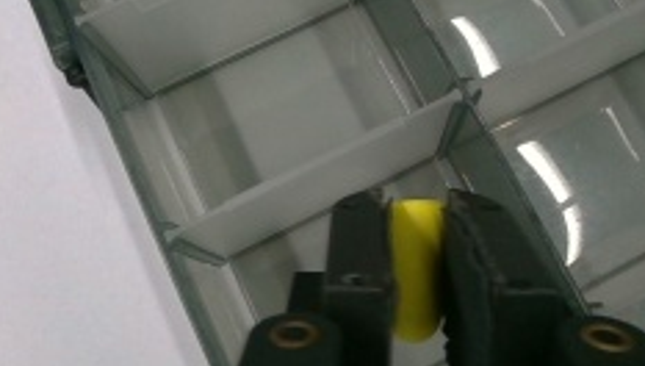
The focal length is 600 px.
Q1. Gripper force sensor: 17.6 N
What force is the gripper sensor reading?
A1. The gripper force sensor reads 17.6 N.

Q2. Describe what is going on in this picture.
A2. A black gripper is holding a small yellow item with a rounded end between its two fingers. It is positioned over a see-through box split into compartments, and the compartments in view look empty. A plain white surface shows on the left.

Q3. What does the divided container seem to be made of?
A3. Clear, smoky plastic

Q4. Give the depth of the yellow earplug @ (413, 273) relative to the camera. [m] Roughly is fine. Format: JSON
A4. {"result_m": 0.09}

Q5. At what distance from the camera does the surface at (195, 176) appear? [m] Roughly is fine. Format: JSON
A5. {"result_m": 0.16}

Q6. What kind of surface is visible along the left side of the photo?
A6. A plain white surface, possibly a tabletop, is visible on the left.

